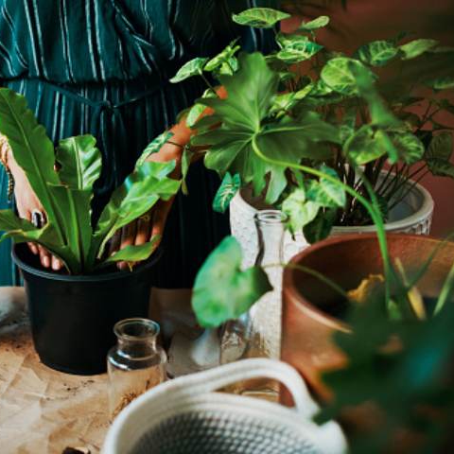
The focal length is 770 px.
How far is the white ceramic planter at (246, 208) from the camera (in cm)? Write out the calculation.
Edge pixels: (229, 226), (432, 220)
Physical span ~ 27.8 cm
Span in the image = sqrt((432 - 229)**2 + (226 - 220)**2) = 203 px
Distance from the camera = focal length * physical span / span in the image = 770 * 27.8 / 203 = 105.4 cm
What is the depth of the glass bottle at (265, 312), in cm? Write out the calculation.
Edge pixels: (257, 211), (249, 357)
Physical span ~ 19.5 cm
Span in the image = sqrt((257 - 249)**2 + (357 - 211)**2) = 146 px
Distance from the camera = focal length * physical span / span in the image = 770 * 19.5 / 146 = 102.8 cm
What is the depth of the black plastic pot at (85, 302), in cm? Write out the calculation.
Edge pixels: (12, 256), (158, 256)
Physical span ~ 21.6 cm
Span in the image = 158 - 12 = 146 px
Distance from the camera = focal length * physical span / span in the image = 770 * 21.6 / 146 = 113.9 cm
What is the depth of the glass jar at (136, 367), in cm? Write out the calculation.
Edge pixels: (123, 319), (128, 404)
Physical span ~ 11.6 cm
Span in the image = sqrt((128 - 123)**2 + (404 - 319)**2) = 85 px
Distance from the camera = focal length * physical span / span in the image = 770 * 11.6 / 85 = 105.1 cm
